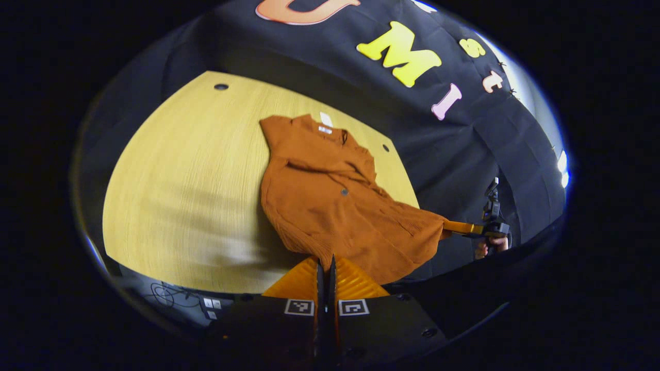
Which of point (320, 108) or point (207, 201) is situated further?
point (320, 108)

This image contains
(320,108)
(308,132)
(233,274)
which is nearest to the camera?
(233,274)

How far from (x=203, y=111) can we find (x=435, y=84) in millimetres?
944

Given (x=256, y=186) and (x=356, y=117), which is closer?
(x=256, y=186)

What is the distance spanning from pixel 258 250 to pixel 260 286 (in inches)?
2.80

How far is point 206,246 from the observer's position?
7.52 inches

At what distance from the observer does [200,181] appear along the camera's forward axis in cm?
23.1

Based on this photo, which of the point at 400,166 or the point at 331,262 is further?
the point at 400,166

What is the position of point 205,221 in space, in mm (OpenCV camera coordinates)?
(-201, 62, 210)

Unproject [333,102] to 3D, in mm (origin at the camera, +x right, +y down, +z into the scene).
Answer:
(19, -426, 636)

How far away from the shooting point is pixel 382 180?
2.016ft

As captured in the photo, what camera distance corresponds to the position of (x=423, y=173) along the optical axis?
1087 millimetres

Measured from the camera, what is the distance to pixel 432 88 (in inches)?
21.54

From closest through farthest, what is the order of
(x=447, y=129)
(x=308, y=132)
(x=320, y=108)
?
(x=308, y=132)
(x=320, y=108)
(x=447, y=129)

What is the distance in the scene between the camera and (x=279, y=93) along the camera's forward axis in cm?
51.2

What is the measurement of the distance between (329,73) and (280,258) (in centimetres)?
67.4

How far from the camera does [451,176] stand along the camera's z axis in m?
1.094

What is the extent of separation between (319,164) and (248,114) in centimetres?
26.6

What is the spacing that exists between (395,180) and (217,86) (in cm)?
83.0

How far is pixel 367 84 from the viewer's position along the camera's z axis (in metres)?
0.541

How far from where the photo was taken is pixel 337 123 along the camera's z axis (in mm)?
633

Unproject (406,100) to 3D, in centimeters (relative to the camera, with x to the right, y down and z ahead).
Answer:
(37.4, -48.0, 62.9)

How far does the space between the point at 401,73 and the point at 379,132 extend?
428 millimetres
